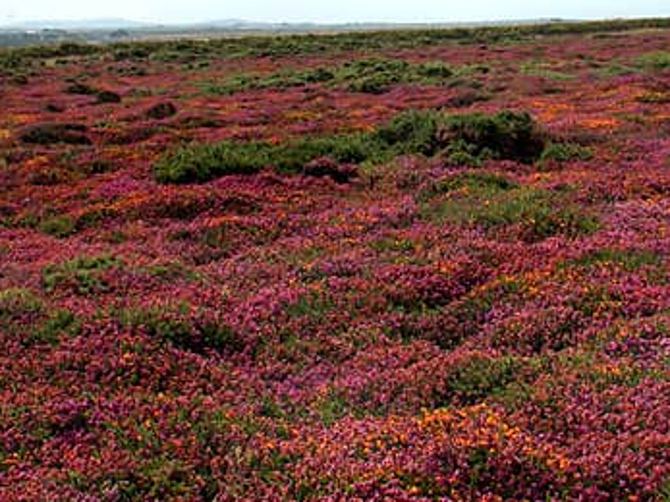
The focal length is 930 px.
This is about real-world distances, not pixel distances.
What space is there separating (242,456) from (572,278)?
5720 mm

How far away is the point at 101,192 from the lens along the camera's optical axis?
21198 mm

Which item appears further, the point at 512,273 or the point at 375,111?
the point at 375,111

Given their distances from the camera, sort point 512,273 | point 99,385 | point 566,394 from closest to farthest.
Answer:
point 566,394 → point 99,385 → point 512,273

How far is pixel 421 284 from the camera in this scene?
12090mm

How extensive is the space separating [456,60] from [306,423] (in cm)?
5331

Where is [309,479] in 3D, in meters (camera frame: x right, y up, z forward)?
(-0.17, -1.69, 6.92)

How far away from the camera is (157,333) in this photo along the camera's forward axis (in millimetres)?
10944

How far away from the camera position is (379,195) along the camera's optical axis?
756 inches

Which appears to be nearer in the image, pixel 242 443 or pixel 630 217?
pixel 242 443

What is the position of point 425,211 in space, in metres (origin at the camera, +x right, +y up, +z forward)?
(1.69, 0.73, 17.13)

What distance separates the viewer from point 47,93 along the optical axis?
48.6 meters

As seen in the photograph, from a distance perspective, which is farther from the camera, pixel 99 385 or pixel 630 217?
pixel 630 217

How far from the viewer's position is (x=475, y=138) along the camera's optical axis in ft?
75.4

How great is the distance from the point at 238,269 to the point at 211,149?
10.1 m

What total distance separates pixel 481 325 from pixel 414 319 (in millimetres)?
847

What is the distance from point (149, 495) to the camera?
7.23 m

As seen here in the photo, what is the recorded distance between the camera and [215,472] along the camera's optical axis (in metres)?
7.45

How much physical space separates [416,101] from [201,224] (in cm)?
2087

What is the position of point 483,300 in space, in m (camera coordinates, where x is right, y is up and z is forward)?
(1.85, -0.61, 11.42)

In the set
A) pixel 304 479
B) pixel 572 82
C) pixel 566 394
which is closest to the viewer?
pixel 304 479

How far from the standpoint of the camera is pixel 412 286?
12.0 metres

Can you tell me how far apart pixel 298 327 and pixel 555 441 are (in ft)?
14.5
